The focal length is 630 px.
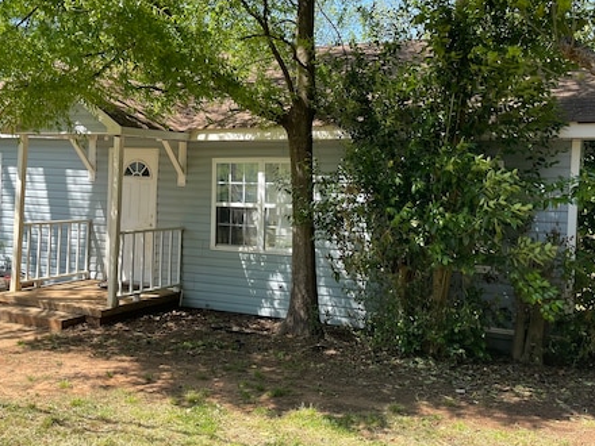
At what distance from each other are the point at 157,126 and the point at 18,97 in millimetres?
2662

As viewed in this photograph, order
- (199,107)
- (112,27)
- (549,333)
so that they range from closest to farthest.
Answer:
(112,27)
(549,333)
(199,107)

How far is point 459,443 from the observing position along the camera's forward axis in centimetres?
501

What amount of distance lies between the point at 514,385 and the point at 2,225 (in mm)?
8898

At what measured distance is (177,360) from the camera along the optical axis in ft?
23.4

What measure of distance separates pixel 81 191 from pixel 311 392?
615cm

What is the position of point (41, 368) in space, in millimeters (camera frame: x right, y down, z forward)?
(-2692, 1525, 6538)

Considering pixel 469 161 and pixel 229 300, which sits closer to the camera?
pixel 469 161

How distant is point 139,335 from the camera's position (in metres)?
8.16

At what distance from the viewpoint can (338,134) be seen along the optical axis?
8.26m

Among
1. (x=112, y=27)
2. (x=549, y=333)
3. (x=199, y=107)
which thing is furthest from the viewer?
(x=199, y=107)

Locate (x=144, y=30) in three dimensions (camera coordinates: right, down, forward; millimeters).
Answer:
(-1471, -1847, 5869)

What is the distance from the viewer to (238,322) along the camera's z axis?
9200mm

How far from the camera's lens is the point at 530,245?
6.17 metres

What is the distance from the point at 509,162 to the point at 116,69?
4.85 metres

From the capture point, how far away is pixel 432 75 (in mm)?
6725

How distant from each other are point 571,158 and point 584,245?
101 cm

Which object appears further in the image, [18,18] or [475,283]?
[475,283]

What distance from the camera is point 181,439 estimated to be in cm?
475

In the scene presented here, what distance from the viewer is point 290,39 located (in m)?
8.56

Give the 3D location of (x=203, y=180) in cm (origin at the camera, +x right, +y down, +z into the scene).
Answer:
(-148, -67, 977)

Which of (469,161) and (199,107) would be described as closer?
(469,161)

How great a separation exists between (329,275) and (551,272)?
3.05m
